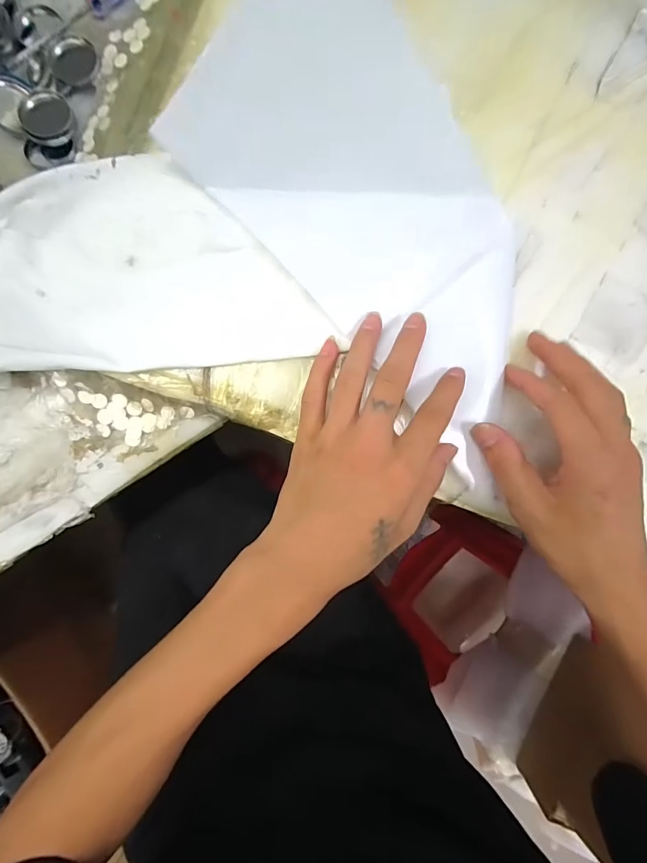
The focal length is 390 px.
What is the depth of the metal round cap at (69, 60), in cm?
25.0
